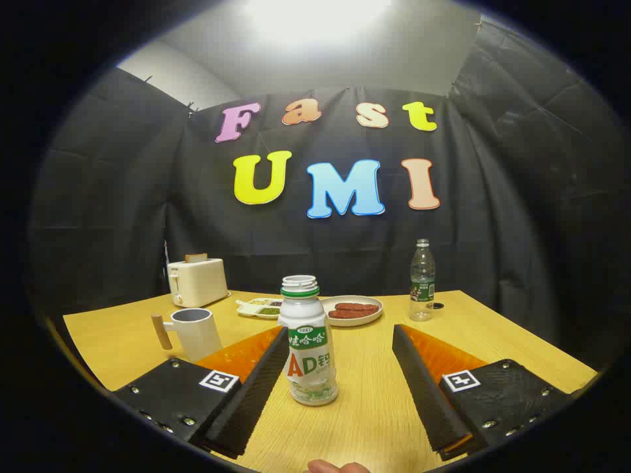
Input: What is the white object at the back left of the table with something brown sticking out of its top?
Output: It is a toaster with what looks like bread in it.
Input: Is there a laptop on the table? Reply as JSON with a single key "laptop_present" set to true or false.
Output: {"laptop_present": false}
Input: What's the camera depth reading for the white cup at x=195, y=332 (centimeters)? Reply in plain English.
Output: Looks like 25.7 centimeters.
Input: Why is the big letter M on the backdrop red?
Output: The letter M is actually blue, not red.
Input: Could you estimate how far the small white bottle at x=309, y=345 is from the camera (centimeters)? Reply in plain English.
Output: Roughly 17.7 centimeters from the viewpoint.
